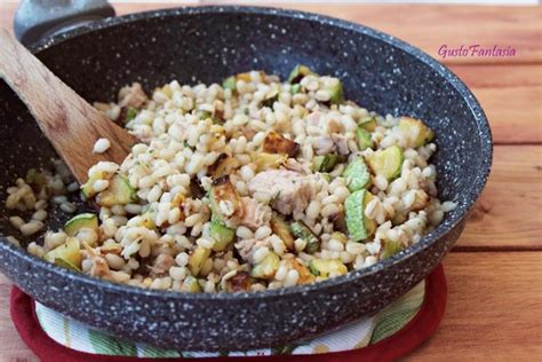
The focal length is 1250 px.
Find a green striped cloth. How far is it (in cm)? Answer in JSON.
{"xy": [317, 344], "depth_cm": 60.2}
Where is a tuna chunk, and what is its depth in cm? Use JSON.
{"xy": [285, 189], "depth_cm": 63.9}
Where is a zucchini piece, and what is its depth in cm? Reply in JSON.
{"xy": [358, 215], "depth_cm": 64.4}
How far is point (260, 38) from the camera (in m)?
0.78
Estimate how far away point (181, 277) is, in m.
0.61
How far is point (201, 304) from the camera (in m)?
0.54
